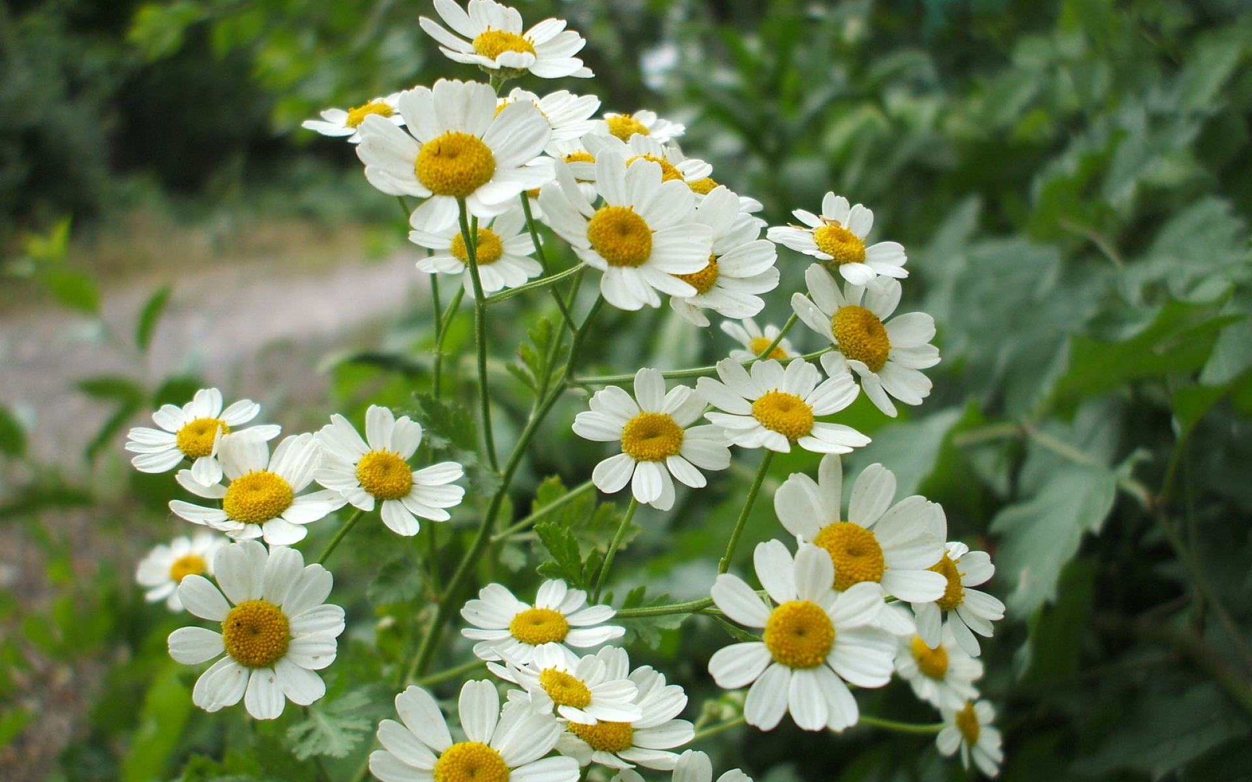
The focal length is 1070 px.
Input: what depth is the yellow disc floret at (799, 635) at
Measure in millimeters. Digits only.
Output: 112
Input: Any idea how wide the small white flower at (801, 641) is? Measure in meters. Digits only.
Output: 0.021
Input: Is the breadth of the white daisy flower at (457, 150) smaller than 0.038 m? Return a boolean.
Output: True
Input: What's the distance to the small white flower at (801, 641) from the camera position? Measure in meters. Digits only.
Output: 0.112
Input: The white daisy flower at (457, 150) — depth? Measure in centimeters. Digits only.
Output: 11.9
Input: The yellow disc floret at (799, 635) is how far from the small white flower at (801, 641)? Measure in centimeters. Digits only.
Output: 0.1
